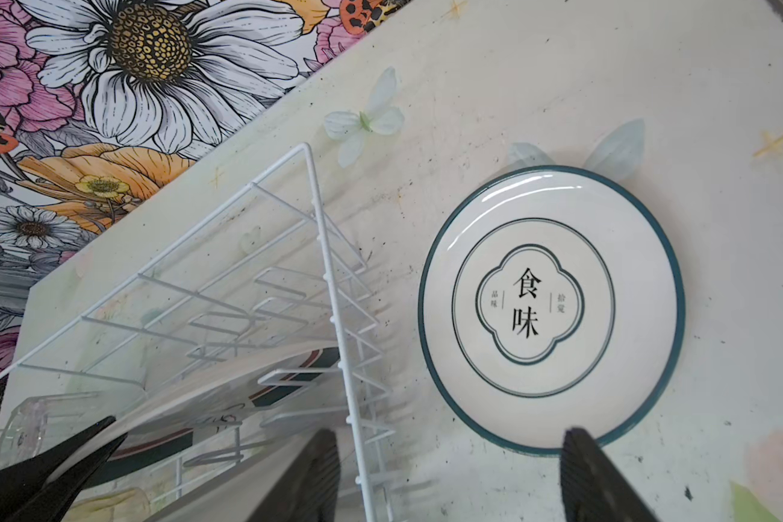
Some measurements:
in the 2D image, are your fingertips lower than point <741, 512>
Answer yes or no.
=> no
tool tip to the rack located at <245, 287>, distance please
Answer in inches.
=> 16.7
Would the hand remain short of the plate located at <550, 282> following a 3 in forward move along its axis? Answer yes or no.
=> yes
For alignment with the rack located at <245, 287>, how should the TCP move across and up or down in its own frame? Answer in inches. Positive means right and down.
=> -8.8, 7.0
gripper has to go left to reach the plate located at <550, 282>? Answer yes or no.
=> no
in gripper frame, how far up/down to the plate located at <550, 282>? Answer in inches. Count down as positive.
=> 3.0
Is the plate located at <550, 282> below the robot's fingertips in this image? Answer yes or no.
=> no
